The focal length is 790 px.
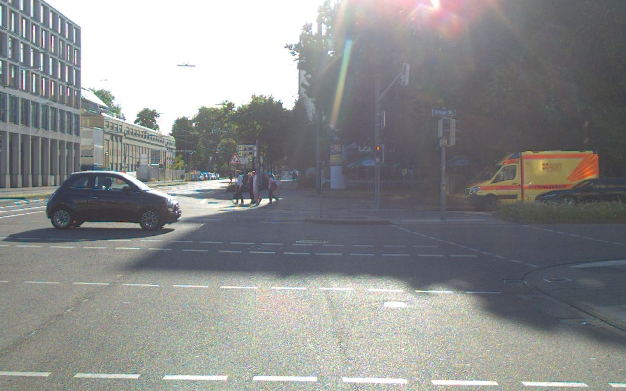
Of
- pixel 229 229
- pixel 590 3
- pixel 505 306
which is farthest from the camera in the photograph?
pixel 590 3

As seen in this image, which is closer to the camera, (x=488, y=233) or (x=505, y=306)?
(x=505, y=306)

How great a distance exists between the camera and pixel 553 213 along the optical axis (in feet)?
81.2

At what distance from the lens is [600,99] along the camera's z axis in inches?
1716

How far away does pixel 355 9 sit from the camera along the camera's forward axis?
49.7 metres

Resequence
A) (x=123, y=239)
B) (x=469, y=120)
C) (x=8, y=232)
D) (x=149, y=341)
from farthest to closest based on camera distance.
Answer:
1. (x=469, y=120)
2. (x=8, y=232)
3. (x=123, y=239)
4. (x=149, y=341)

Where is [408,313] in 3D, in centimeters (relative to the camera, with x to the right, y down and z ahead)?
(115, 134, 954)

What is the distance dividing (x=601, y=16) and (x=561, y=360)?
38.1 metres

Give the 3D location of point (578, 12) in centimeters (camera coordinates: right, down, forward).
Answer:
(1426, -940, 4238)

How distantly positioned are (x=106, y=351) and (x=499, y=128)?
134 ft

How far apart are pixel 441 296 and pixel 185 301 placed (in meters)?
3.44

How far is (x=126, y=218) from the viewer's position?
2110 cm

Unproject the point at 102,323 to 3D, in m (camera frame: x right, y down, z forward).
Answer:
(-2.21, 1.28, 8.38)

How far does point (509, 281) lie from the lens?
1260cm

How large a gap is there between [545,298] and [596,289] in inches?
41.6

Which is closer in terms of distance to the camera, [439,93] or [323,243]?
[323,243]

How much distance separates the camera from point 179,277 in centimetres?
1225

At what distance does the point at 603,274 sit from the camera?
12.7 meters

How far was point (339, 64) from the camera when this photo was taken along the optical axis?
50657mm

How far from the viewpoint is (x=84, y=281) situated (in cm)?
1153

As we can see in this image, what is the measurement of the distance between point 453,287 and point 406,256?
3996 mm

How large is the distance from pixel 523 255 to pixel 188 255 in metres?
6.86

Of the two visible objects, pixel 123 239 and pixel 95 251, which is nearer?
pixel 95 251
